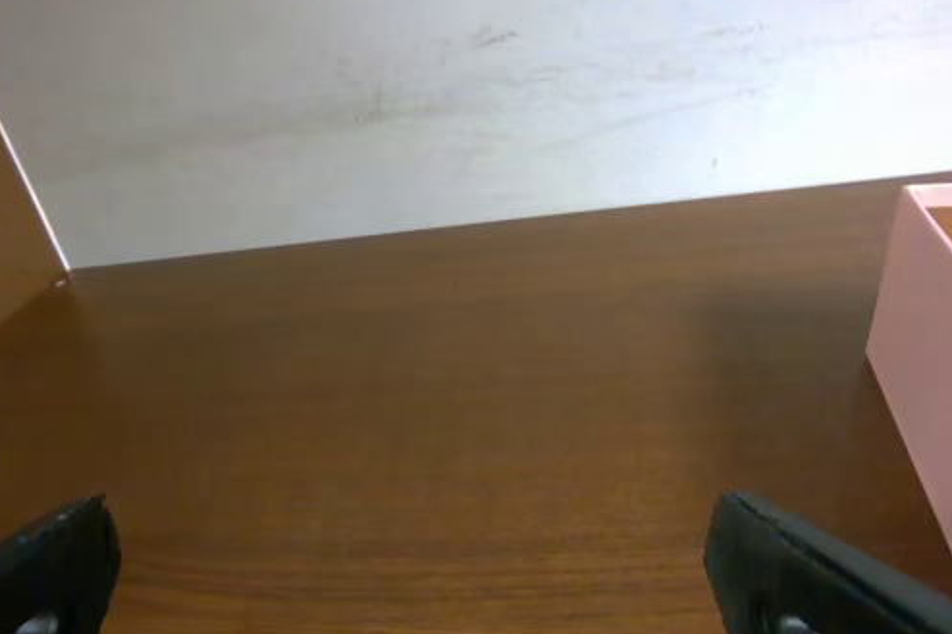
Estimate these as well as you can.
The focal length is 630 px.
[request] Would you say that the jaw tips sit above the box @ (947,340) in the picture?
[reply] No.
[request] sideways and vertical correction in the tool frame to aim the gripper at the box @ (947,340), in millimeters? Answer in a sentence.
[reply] The gripper should go 222 mm right and 54 mm down.
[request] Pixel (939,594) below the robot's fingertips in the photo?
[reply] Yes.
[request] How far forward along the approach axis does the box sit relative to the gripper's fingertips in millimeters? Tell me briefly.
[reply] 156 mm forward.
